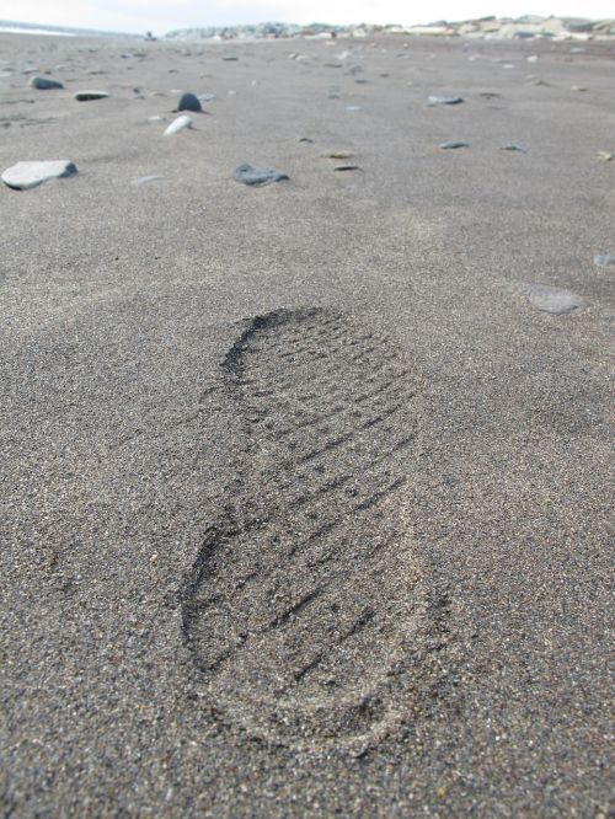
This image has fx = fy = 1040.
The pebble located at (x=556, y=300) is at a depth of 0.687 metres.
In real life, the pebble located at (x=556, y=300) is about 0.039 metres long.
